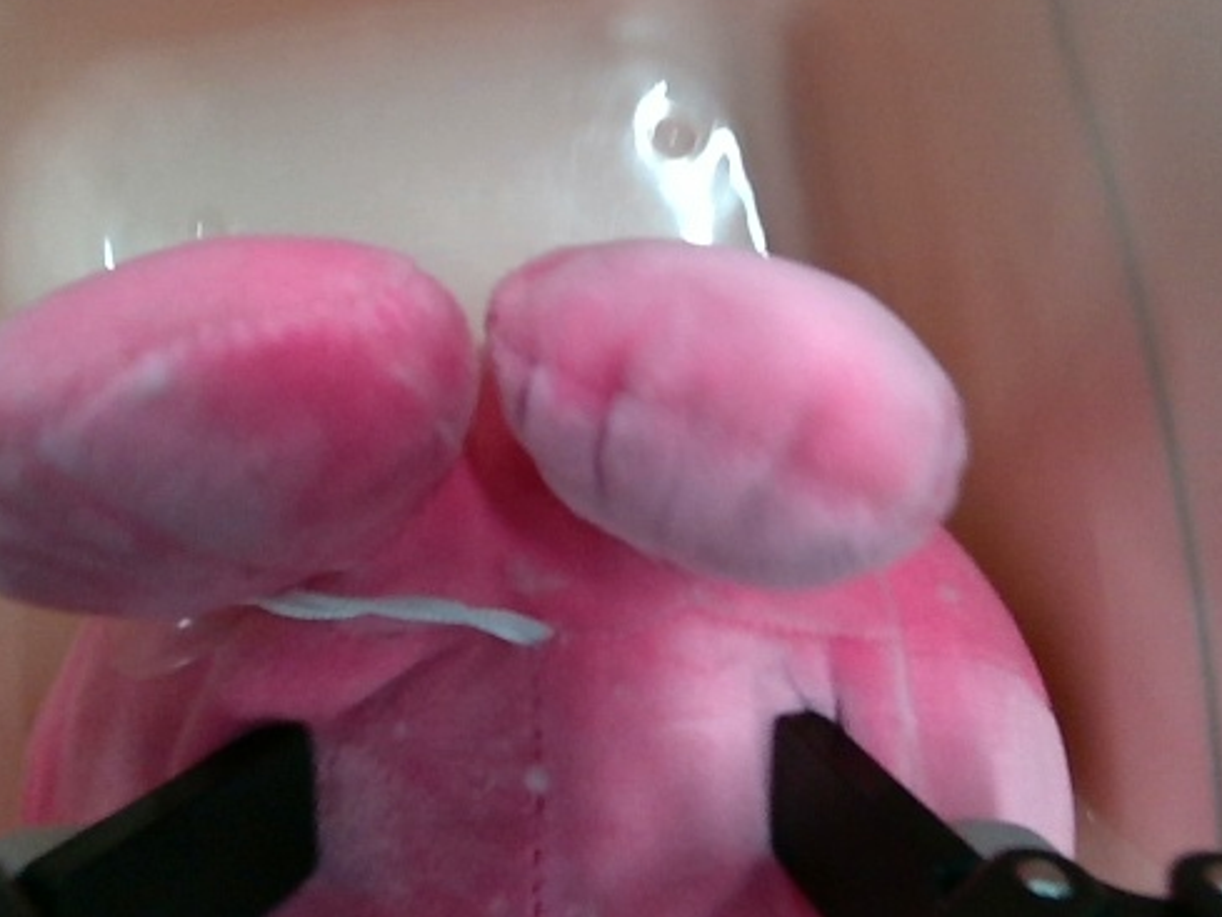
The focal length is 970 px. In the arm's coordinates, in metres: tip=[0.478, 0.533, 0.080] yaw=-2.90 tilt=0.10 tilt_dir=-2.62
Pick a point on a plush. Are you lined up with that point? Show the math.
Plush: pixel (541, 570)
Going straight down, the gripper lands at: (557, 715)
Offset right in the image ≈ -0.003 m
Offset up in the image ≈ 0.027 m
Image right, in the arm's axes = (cos(yaw), sin(yaw)) = (cos(-2.90), sin(-2.90)) = (-0.971, -0.239)
Image up, in the arm's axes = (-sin(yaw), cos(yaw)) = (0.239, -0.971)
Move = offset right × image right + offset up × image up = -0.003 × (-0.971, -0.239) + 0.027 × (0.239, -0.971) = (0.009, -0.026) m
Goal = tip + move = (0.478, 0.533) + (0.009, -0.026) = (0.487, 0.507) m
Distance to move = √(0.009² + (-0.026)²) = 0.028 m
Lined up (within 0.02 m)? 0.028 ≥ 0.02, so no
